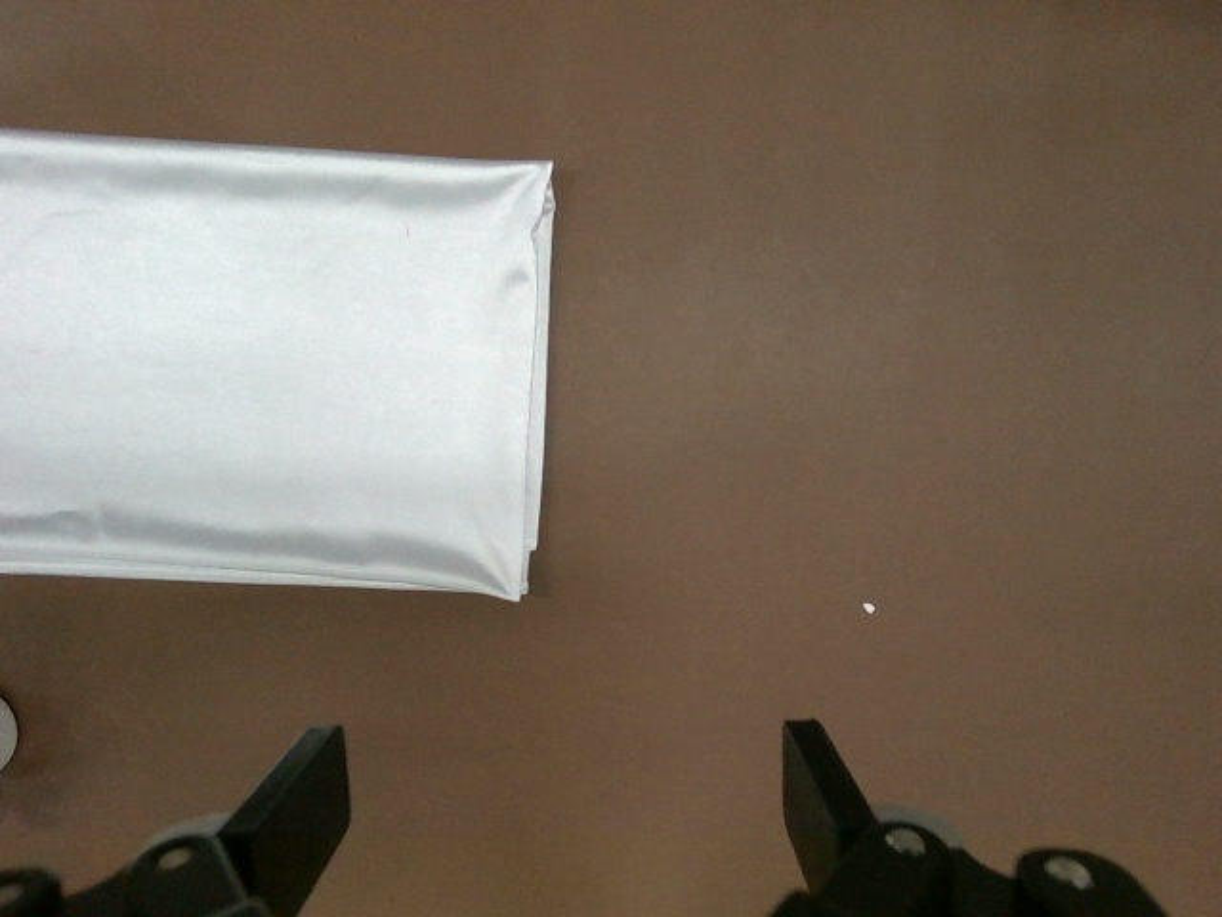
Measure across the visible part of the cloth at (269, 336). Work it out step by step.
True span ≈ 34.4 cm
Edges: (256, 581), (279, 150)
Apparent span = √((279 - 256)² + (581 - 150)²) = 432 px
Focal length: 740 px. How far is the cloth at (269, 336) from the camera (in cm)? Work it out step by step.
Depth = focal length × true span / apparent span = 740 × 34.4 / 432 = 58.9 cm
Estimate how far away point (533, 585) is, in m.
0.612
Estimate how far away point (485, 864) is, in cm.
63.2
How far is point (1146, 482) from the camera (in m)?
0.610
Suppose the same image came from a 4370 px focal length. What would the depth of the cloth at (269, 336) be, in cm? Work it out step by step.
Depth = focal length × true span / apparent span = 4370 × 34.4 / 432 = 348.0 cm
